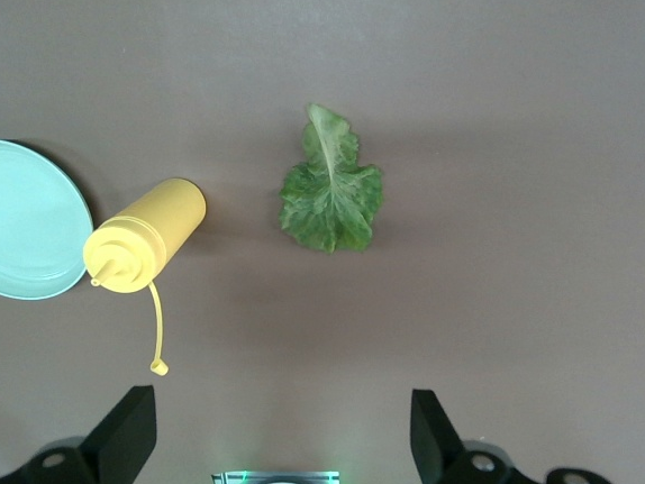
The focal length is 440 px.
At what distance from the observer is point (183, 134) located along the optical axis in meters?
0.480

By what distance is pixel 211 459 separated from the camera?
26.19 inches

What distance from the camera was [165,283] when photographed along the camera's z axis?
1.809ft

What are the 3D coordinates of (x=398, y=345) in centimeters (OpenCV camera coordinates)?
(10.0, 13.7, 57.9)

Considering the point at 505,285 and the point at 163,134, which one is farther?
the point at 505,285

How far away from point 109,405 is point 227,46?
0.525 metres

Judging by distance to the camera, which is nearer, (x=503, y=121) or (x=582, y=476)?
(x=582, y=476)

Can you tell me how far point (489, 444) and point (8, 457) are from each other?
0.741 meters

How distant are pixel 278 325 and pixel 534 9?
0.455 m

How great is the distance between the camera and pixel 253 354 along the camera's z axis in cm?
58.9

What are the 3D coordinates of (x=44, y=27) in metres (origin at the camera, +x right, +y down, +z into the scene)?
(-0.289, -0.223, 0.443)

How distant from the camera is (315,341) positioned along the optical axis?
0.579 m

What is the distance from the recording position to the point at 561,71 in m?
0.449

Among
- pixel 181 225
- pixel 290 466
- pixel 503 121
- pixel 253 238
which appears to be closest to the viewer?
pixel 181 225

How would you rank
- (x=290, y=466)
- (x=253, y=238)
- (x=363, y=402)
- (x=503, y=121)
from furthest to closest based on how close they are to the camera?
(x=290, y=466)
(x=363, y=402)
(x=253, y=238)
(x=503, y=121)

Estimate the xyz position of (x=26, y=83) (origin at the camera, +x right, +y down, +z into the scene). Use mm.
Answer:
(-323, -173, 463)

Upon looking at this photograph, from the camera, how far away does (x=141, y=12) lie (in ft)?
1.429

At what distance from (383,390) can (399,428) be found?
0.074m

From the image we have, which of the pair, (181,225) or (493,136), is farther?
(493,136)

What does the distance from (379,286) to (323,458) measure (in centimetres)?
30.4

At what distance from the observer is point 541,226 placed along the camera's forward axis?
51.2cm

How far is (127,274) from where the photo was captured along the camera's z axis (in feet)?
1.166

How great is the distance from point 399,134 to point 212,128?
205 millimetres
